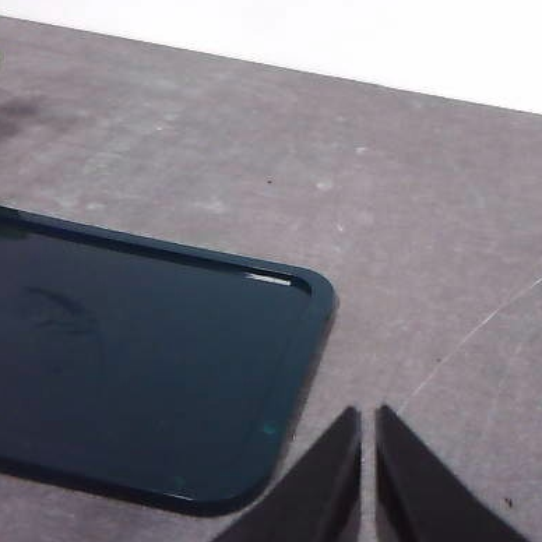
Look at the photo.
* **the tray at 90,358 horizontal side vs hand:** Left
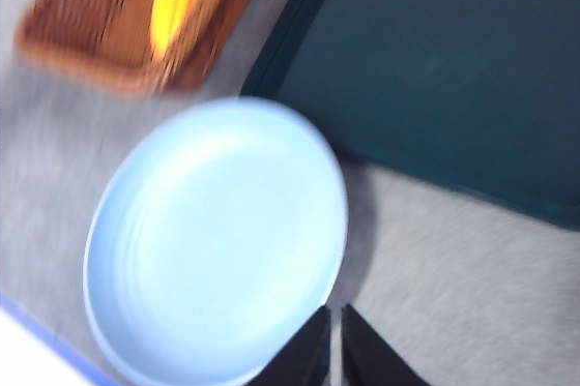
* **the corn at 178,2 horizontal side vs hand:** Left
